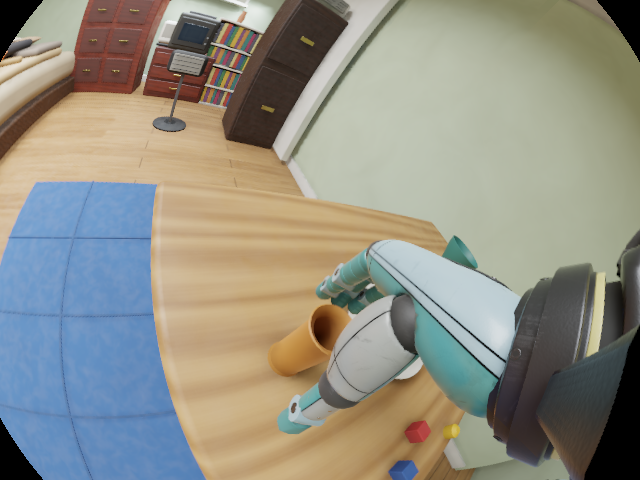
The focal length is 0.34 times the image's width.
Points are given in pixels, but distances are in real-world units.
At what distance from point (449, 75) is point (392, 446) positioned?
1.64 metres

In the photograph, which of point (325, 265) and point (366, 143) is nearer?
point (325, 265)

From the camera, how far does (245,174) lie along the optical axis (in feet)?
5.57

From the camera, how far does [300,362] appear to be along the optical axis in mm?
177

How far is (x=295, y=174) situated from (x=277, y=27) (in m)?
1.46

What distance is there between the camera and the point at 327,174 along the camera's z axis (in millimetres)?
1765

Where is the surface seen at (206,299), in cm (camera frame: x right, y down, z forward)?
(-12.8, 6.7, 22.1)

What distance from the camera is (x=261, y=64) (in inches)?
56.26

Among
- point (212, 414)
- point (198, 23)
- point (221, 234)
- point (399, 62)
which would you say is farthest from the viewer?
point (198, 23)

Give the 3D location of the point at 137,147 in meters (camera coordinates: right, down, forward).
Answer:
(-1.409, -0.714, 1.185)

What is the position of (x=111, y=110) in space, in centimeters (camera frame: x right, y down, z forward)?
(-209.9, -130.3, 122.0)

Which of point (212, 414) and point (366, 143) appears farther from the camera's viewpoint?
point (366, 143)

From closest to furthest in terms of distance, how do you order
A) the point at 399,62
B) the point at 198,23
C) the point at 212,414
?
the point at 212,414 → the point at 399,62 → the point at 198,23

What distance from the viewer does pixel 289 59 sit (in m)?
1.47

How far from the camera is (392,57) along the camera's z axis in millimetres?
1212

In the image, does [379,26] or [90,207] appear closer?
[90,207]

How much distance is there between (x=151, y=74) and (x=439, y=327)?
3.17 m

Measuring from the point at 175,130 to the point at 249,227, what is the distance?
198.4 cm

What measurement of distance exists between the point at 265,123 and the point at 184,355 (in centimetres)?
220.8

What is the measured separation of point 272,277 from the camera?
0.966 ft

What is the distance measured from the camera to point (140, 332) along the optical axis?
60.8 centimetres

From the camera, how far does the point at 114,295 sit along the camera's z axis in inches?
24.21

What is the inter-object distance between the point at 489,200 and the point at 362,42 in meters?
1.62
